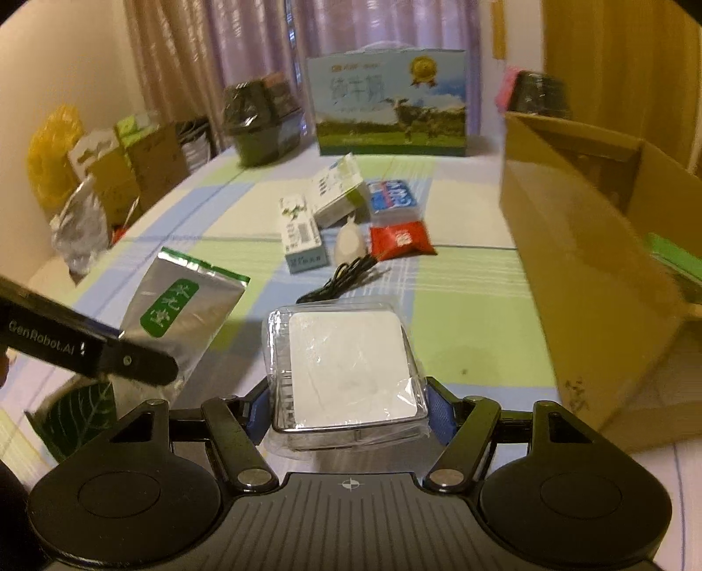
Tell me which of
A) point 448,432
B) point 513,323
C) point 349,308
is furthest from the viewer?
point 513,323

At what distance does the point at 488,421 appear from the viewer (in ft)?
0.260

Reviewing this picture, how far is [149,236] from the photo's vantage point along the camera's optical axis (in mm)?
437

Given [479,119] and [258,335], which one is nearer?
[258,335]

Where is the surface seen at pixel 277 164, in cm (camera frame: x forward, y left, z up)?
(57.3, 13.4, 26.3)

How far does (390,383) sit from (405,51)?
519 millimetres

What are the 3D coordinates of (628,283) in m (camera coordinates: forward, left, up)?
(0.110, -0.127, 0.009)

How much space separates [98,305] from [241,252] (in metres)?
0.204

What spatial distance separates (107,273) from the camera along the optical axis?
1.256 feet

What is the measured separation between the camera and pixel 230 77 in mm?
1256

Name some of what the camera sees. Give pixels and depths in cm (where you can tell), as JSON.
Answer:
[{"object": "blue pack", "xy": [393, 198], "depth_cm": 35.2}, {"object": "clear-wrapped white square pack", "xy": [347, 369]}, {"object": "red sachet", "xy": [402, 240], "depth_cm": 31.9}]

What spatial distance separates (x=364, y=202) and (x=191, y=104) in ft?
5.523

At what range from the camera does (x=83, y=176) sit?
967 millimetres

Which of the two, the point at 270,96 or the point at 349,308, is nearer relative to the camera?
the point at 349,308

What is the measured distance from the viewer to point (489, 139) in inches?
23.27

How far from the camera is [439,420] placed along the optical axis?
107mm

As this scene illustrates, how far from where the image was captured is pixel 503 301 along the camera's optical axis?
263 millimetres

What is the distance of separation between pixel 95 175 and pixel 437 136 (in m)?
1.238
